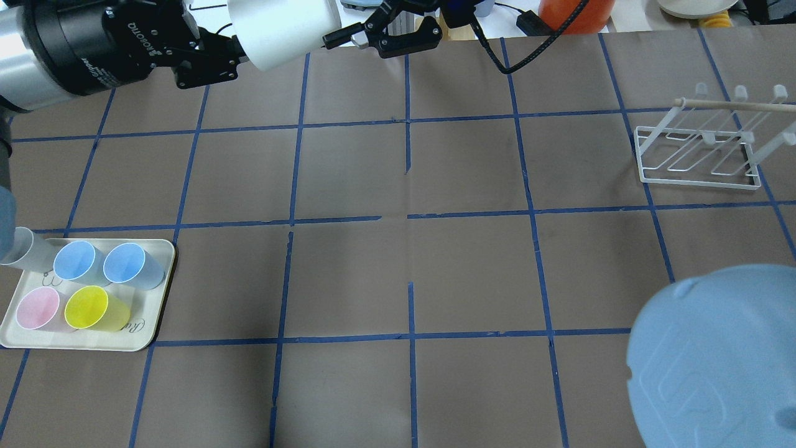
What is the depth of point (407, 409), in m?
0.735
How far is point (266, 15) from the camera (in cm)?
37.9
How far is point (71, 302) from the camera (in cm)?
77.0
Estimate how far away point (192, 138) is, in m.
0.994
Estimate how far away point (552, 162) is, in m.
0.917
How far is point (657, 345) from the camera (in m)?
0.247
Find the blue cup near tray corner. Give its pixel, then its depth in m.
(127, 263), 0.831 m
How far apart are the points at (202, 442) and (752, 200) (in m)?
1.124
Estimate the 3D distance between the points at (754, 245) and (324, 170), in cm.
86.1
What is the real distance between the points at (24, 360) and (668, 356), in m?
1.030
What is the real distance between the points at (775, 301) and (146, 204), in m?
1.033
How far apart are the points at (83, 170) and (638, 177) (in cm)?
121.3
